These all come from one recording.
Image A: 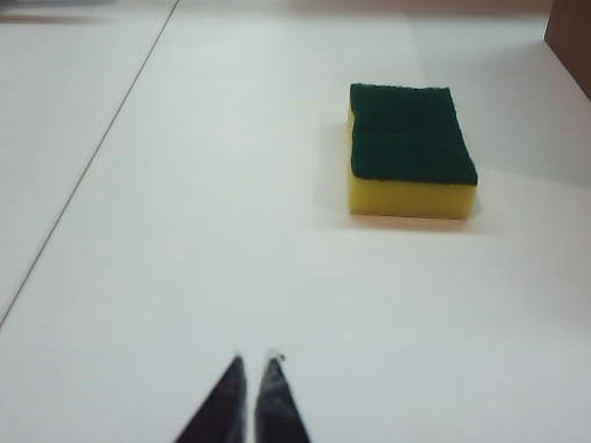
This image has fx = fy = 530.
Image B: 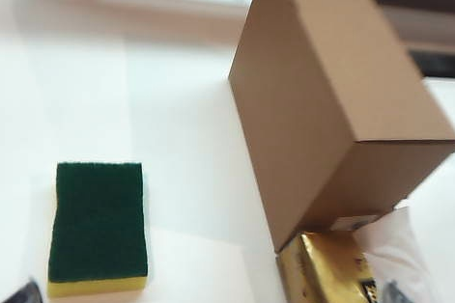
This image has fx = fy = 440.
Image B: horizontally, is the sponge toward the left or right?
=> left
